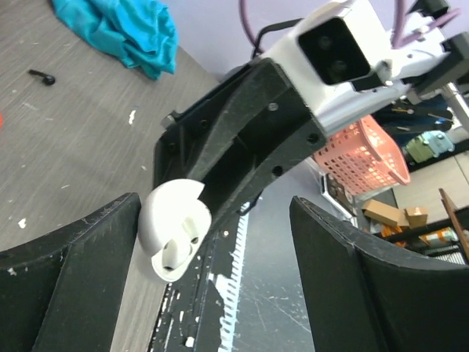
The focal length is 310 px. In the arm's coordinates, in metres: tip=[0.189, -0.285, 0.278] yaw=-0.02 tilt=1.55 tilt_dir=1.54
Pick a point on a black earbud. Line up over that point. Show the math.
Black earbud: at (48, 80)
Spot straight below the gripper: (193, 211)
Gap right in the picture ≈ -0.092 m
Gap up in the picture ≈ 0.262 m
Picture right, in the arm's axes = (cos(yaw), sin(yaw)) = (cos(-0.02), sin(-0.02)) = (1.000, -0.020)
Picture up, in the arm's axes = (-sin(yaw), cos(yaw)) = (0.020, 1.000)
Move = gap right · picture right + gap up · picture up = -0.092 · (1.000, -0.020) + 0.262 · (0.020, 1.000) = (-0.087, 0.264) m
Goal = tip + move = (0.189, -0.285) + (-0.087, 0.264) = (0.102, -0.021) m
Length of the move = √((-0.087)² + 0.264²) = 0.278 m
Lined up before moving (within 0.02 m)? 0.278 ≥ 0.02, so no
